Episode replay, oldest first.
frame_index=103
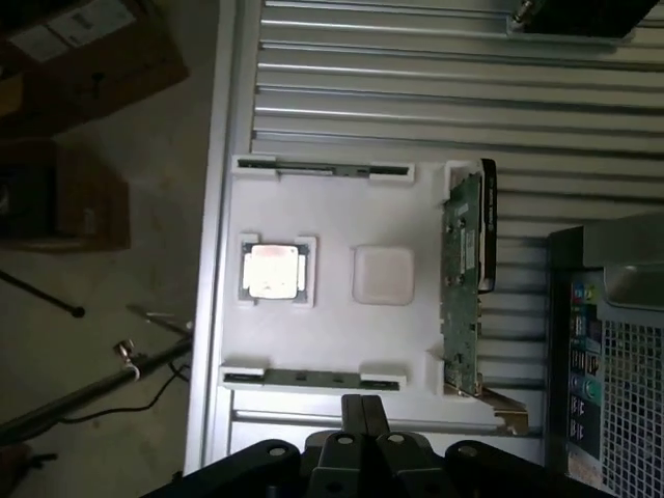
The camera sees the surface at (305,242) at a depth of 331 millimeters.
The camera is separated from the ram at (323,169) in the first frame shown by 327 millimeters.
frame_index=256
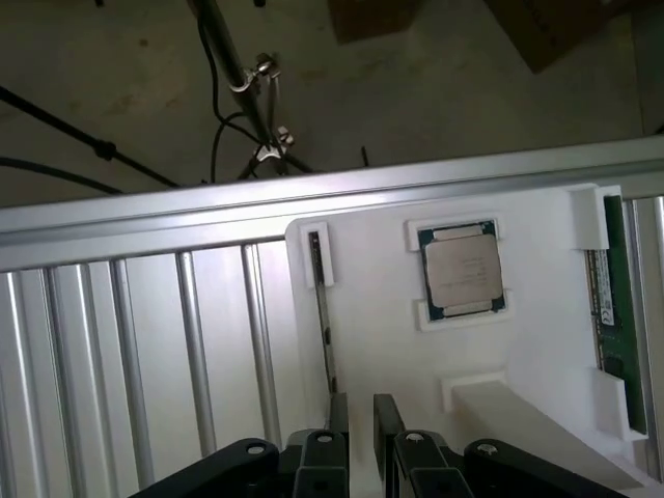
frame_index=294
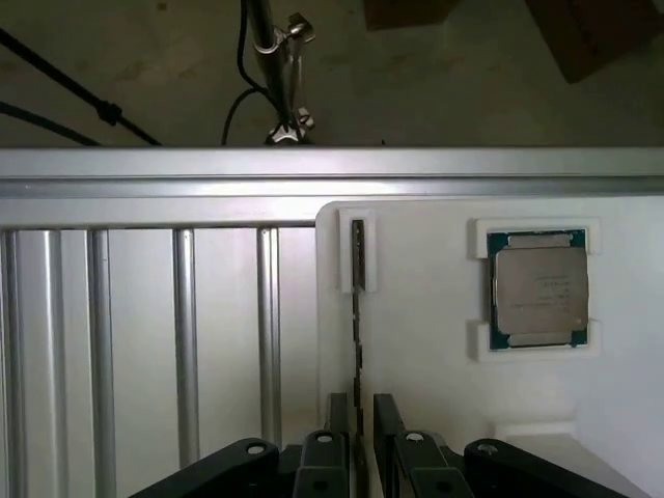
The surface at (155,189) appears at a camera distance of 192 millimeters.
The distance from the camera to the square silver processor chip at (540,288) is 179 millimeters.
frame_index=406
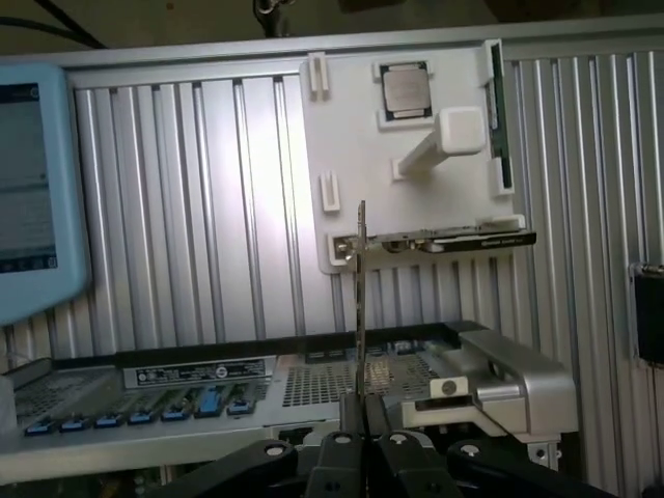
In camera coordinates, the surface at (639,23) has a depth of 417 millimeters.
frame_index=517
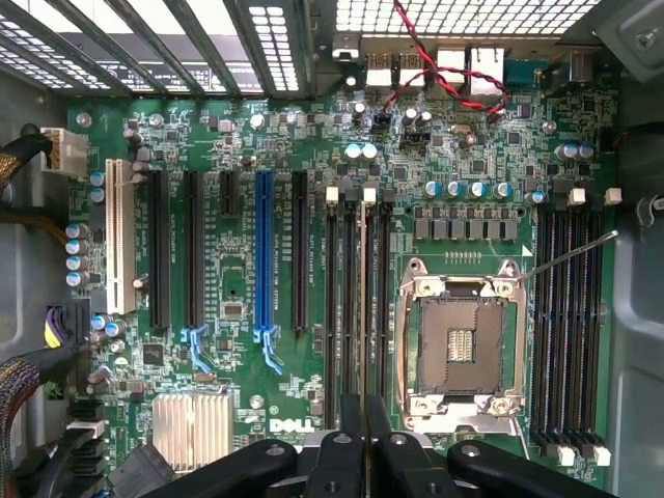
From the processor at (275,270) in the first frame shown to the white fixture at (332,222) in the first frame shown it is 62 millimeters.
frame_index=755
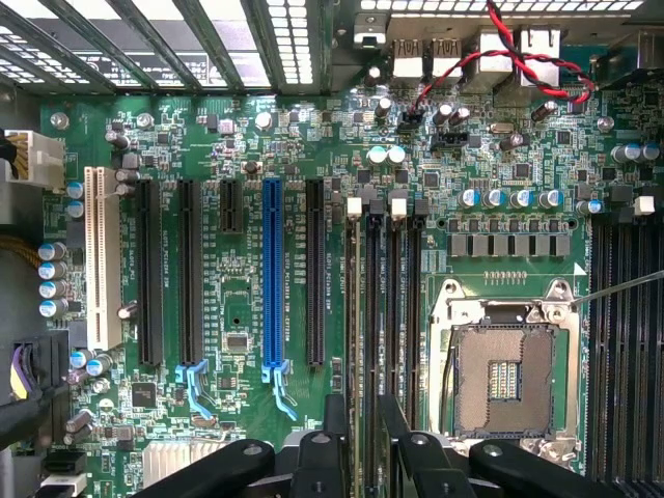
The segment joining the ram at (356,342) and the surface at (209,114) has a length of 135 millimeters.
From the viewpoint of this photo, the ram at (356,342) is 206 millimeters away.
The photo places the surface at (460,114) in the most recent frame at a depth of 192 millimeters.
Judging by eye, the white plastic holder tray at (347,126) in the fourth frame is 396 millimeters from the camera.
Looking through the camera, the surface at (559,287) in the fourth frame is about 416 millimeters away.
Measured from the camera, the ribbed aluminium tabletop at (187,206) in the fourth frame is 396 millimeters away.
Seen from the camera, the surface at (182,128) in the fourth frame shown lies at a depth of 397 millimeters.
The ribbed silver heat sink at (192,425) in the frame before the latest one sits 239 millimeters from the camera.
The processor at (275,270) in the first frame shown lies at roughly 327 millimeters from the camera.
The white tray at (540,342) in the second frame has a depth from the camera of 248 millimeters.
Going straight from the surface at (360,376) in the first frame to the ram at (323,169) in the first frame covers 165 millimeters.
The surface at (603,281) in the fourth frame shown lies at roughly 417 millimeters from the camera.
